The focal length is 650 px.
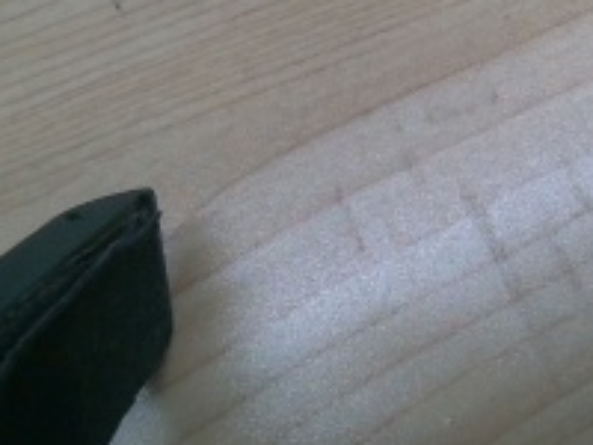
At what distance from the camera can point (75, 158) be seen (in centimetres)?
11.4

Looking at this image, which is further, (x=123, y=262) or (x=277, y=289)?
(x=277, y=289)

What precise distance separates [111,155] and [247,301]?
34 millimetres

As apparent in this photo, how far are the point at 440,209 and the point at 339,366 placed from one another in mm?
29

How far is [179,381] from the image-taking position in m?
0.102

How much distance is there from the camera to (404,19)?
0.359 ft

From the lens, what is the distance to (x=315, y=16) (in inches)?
4.43

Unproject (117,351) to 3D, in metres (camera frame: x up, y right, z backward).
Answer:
(-0.015, -0.020, -0.080)

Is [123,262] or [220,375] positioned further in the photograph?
[220,375]

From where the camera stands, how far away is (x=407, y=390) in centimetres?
9.5

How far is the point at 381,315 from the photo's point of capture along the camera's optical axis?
99mm

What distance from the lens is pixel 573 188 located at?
0.318 ft

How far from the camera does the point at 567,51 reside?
102mm

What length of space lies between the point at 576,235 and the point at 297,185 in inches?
1.78

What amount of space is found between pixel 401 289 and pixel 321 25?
0.048m

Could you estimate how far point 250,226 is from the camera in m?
0.106

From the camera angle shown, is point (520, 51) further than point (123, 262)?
Yes

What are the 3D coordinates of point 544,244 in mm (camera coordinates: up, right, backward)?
(-4, 38, -96)

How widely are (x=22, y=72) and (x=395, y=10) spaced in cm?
6.6

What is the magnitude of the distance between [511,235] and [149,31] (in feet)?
0.237

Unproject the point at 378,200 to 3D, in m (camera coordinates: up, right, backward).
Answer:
(0.004, 0.013, -0.103)
